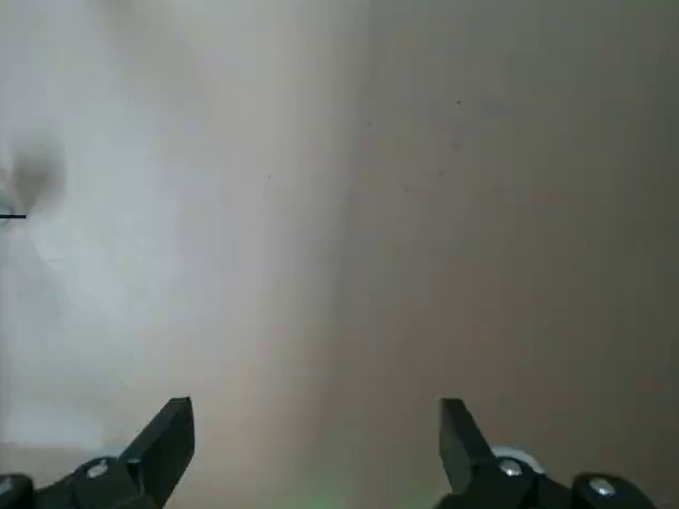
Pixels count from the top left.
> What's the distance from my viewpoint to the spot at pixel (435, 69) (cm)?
55.1 centimetres.
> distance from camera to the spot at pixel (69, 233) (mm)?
613 millimetres.
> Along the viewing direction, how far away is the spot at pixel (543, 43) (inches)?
21.2 inches.
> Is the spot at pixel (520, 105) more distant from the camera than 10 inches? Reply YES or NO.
YES.
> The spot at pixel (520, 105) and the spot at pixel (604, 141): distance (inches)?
4.9 inches.
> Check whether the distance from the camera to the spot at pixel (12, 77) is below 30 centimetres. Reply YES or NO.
NO.
